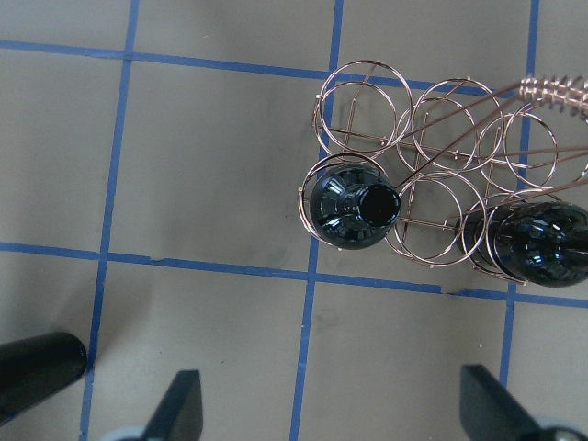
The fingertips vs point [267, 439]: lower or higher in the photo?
higher
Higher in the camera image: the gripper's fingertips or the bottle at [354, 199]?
the bottle at [354, 199]
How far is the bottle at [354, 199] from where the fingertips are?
12.7 centimetres
